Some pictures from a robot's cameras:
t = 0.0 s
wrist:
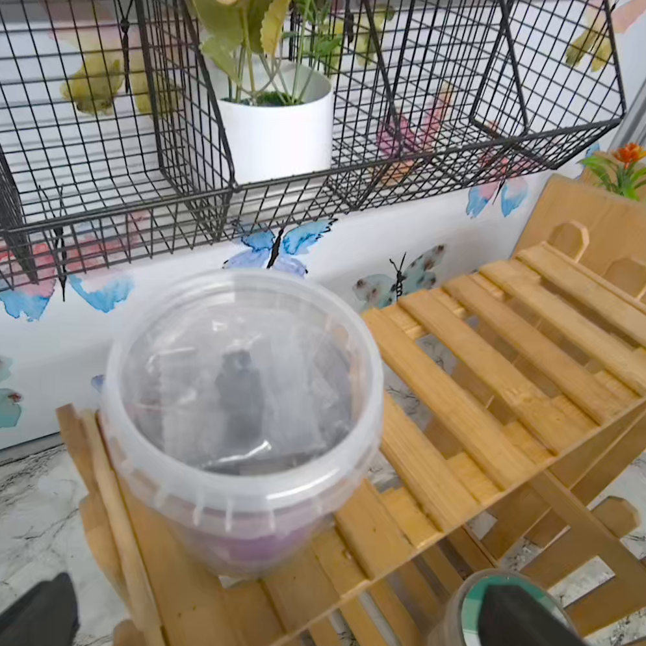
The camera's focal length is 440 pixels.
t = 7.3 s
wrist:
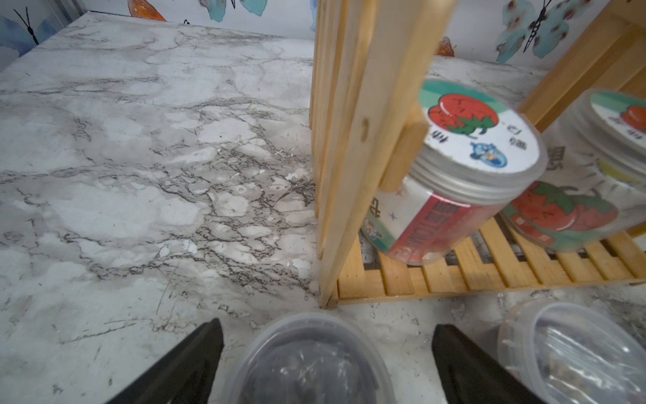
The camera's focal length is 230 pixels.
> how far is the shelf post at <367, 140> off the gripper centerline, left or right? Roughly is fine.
1 centimetre right.
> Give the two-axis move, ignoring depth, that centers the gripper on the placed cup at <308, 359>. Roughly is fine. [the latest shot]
1 centimetre left, 1 centimetre down.
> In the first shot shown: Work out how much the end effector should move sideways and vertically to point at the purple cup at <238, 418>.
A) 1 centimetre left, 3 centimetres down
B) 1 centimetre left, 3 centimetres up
B
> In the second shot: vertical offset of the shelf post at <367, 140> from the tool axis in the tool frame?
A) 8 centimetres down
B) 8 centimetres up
B
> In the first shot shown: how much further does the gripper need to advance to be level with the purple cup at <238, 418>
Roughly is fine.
2 centimetres.
